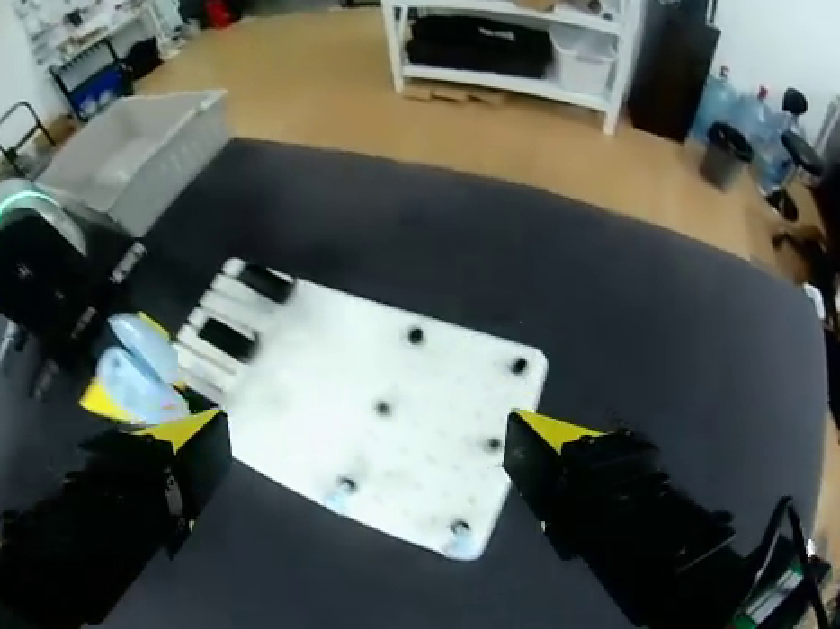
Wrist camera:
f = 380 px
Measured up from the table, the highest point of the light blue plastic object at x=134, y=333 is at 14.8 cm.
